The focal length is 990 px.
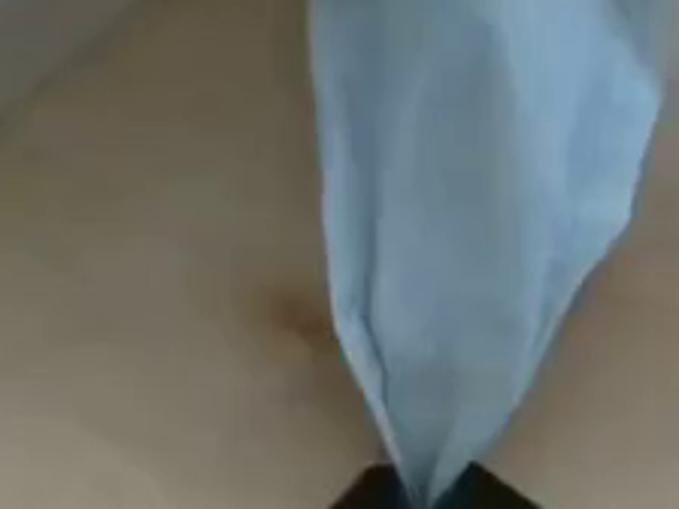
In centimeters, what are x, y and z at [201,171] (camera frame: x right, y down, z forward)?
(-1.4, -0.9, 10.4)

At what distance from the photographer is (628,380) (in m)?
0.105

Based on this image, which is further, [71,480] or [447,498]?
[71,480]

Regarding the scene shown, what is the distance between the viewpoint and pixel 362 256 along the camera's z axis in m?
0.103

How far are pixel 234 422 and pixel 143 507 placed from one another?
0.017 metres

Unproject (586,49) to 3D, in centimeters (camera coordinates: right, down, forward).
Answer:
(2.3, -1.9, 9.6)

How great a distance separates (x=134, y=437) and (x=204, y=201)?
3.0cm

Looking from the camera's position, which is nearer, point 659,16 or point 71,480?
point 659,16

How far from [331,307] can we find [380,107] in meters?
0.022

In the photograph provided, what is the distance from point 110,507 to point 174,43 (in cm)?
5.5

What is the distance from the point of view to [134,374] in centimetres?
11.1

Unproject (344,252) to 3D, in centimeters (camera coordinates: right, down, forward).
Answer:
(0.0, 0.0, 10.3)

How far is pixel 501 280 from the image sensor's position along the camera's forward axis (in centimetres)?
10.1

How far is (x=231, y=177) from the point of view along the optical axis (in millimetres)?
104

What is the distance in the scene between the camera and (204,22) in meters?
0.100

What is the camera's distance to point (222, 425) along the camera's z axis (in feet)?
0.367

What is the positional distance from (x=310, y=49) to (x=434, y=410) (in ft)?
0.129

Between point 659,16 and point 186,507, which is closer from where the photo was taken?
point 659,16

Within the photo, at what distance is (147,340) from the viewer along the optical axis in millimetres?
110

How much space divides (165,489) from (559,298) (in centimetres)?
5.1

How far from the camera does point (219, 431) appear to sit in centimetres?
11.2
